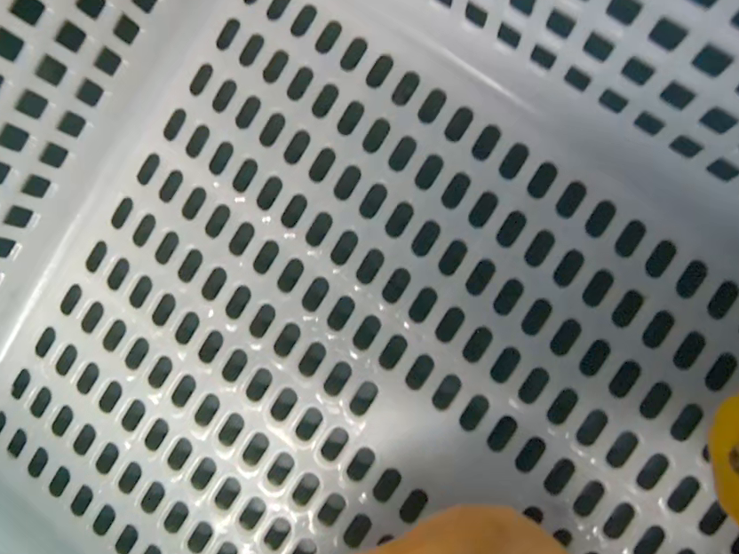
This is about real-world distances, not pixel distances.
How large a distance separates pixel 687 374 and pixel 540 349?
42 mm

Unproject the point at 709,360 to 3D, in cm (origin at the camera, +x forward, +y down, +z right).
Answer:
(18.1, 2.3, 9.9)

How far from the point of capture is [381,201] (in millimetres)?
193

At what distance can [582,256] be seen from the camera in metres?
0.187

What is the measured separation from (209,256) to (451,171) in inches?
3.24

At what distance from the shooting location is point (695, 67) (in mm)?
138

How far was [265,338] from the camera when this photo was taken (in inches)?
7.57

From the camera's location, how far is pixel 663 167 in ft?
0.561

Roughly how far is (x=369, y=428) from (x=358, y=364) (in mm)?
19

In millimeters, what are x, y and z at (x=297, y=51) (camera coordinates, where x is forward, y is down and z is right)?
(194, -69, -24)

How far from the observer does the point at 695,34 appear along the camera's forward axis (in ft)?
0.429

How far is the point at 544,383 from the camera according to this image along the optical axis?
0.187 meters

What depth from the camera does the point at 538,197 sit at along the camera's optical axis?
18.9cm

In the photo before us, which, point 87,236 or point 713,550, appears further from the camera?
point 87,236

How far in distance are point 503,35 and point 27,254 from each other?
0.162m

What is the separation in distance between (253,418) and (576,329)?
0.105m

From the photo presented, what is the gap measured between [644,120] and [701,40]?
0.101 feet

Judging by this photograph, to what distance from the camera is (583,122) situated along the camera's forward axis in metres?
0.174

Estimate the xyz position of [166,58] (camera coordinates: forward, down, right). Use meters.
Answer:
(0.195, -0.068, -0.068)

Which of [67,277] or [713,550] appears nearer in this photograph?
[713,550]
